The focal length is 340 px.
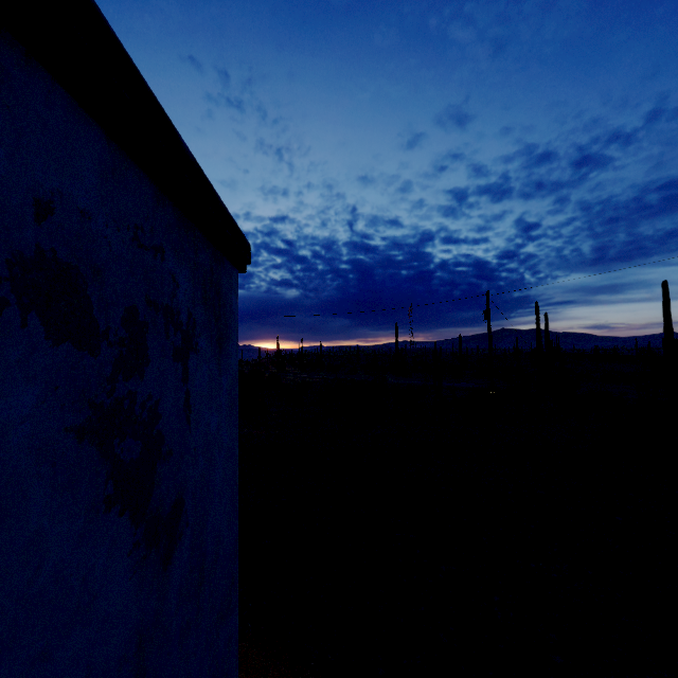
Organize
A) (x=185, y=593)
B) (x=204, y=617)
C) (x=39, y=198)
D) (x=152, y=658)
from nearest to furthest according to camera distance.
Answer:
(x=39, y=198) → (x=152, y=658) → (x=185, y=593) → (x=204, y=617)

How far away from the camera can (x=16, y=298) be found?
82 centimetres

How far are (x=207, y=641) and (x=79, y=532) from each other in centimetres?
163

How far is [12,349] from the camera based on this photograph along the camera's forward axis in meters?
0.80

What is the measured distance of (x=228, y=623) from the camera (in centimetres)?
250

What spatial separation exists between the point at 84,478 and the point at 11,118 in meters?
0.98

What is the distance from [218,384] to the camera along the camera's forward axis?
7.73 feet

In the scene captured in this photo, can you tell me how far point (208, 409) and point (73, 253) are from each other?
133 centimetres

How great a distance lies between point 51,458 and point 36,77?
100cm

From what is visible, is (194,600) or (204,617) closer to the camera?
(194,600)

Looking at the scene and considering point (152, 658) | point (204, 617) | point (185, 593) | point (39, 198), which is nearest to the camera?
point (39, 198)

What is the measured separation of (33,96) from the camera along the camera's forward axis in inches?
34.4

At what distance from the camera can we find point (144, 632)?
1.36 metres

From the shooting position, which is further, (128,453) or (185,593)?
(185,593)

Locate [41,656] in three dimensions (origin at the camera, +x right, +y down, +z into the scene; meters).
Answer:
(-0.77, 0.82, 0.87)

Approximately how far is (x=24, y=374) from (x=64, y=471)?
31cm

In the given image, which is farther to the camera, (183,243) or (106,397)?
(183,243)

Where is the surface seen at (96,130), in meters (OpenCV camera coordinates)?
(-0.80, -0.69, 1.12)

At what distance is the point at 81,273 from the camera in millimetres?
1035

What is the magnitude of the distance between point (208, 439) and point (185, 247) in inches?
45.8

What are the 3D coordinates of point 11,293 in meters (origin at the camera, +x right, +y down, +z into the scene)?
(-0.78, -0.11, 0.80)

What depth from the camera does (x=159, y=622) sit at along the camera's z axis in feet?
4.86

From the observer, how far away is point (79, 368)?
1.02m
